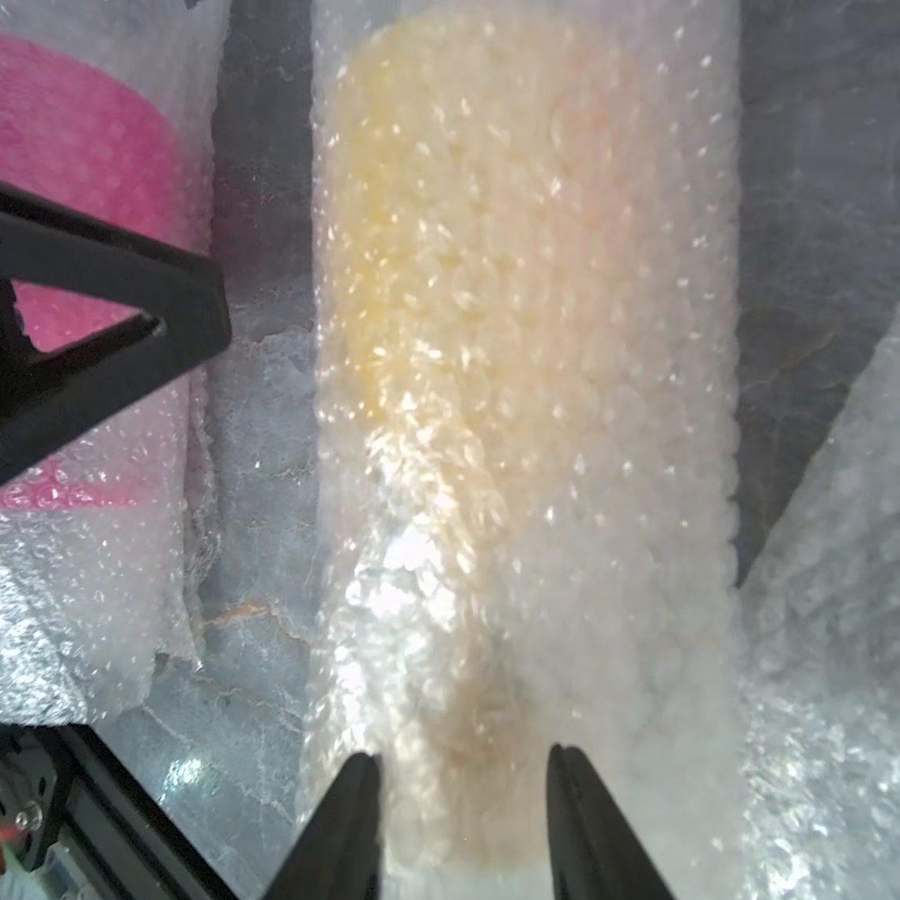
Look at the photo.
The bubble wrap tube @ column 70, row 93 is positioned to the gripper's left.
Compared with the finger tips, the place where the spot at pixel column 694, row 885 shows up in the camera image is lower.
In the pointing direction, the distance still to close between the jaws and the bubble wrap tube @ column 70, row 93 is 18 centimetres.
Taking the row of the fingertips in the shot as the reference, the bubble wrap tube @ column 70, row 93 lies above it.
